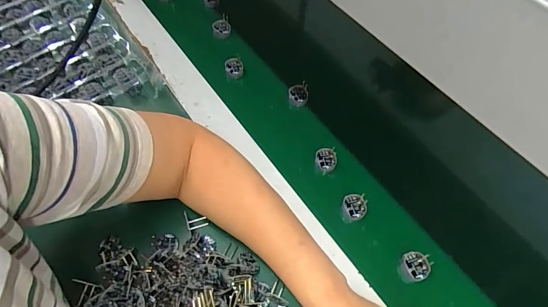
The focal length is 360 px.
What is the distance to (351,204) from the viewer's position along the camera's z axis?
411mm

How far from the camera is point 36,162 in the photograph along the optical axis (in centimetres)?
25.5

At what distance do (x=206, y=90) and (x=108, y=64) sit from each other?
13.4 cm

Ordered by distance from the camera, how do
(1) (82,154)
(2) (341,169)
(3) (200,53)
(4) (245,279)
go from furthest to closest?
(3) (200,53) → (2) (341,169) → (4) (245,279) → (1) (82,154)

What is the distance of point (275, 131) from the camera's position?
0.484 meters

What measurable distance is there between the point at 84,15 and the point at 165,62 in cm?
14.4

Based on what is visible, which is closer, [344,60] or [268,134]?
[268,134]

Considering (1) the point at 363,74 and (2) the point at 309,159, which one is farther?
(1) the point at 363,74

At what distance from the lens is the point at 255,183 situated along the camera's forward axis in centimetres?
36.0

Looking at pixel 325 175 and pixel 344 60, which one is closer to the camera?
pixel 325 175

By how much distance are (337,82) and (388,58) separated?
24.9cm

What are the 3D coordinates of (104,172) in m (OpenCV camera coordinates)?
(-0.139, 0.015, 0.297)

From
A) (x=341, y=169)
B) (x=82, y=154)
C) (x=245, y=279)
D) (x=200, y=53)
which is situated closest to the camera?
(x=82, y=154)

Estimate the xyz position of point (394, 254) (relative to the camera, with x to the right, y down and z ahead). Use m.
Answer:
(0.139, 0.116, 0.411)

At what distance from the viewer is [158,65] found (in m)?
0.524

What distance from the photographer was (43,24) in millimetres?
532

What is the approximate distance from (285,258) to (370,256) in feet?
0.474

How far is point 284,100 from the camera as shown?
0.495m

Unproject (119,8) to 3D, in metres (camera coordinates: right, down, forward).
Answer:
(-0.254, -0.240, 0.596)

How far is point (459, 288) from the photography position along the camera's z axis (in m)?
0.372

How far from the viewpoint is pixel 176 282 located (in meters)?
0.347

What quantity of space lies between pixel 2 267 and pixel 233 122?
0.293 m

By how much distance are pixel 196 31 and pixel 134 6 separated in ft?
0.375
